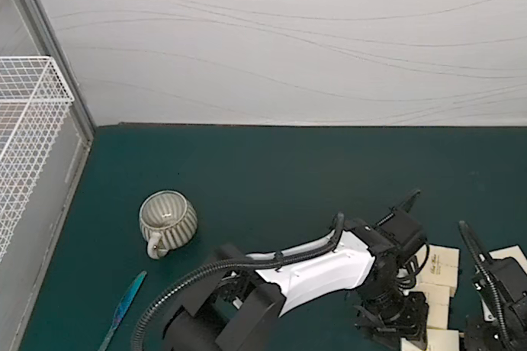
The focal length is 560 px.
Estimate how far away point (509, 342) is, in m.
0.665
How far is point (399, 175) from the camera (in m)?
1.180
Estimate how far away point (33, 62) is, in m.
0.776
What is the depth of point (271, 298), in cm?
53.3
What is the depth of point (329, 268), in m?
0.636
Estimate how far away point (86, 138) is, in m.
1.242
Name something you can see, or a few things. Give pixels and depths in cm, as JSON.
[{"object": "grey ribbed ceramic mug", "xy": [168, 216], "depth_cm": 107.4}]
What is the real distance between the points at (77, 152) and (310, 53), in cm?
56.0
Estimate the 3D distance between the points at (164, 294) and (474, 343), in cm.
48.2
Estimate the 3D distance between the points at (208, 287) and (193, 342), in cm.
5.5
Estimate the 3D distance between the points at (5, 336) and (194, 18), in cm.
64.9
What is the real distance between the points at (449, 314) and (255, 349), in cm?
47.3
